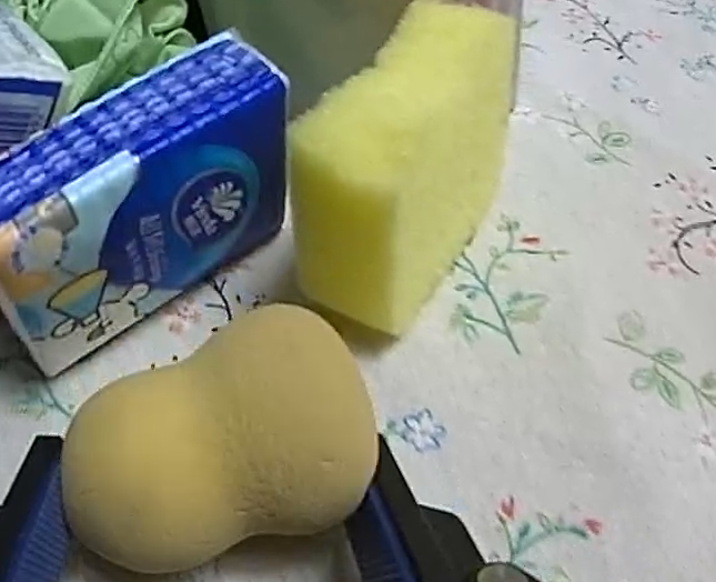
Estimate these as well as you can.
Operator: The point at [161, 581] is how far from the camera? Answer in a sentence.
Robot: Its depth is about 120 mm.
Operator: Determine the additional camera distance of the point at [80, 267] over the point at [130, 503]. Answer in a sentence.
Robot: The point at [80, 267] is farther by 30 mm.
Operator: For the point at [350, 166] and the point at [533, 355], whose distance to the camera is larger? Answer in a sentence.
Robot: The farther one is the point at [533, 355].
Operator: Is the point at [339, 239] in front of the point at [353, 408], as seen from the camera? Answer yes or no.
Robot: no
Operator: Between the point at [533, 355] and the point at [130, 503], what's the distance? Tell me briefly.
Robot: Somewhere around 98 mm.
